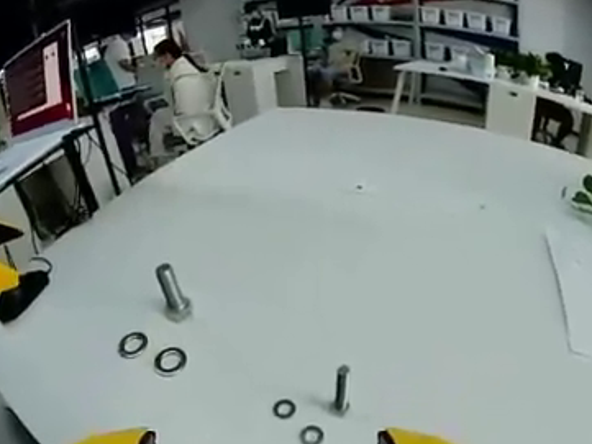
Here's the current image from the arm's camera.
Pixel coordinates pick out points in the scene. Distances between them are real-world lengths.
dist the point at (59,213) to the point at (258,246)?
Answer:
2.20 meters.
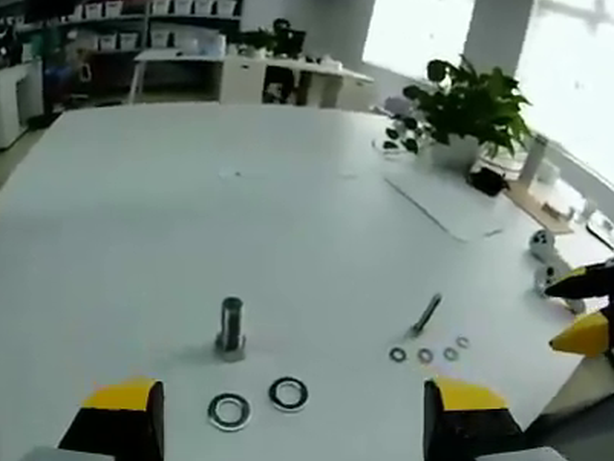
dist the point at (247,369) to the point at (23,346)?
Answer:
0.24 meters.
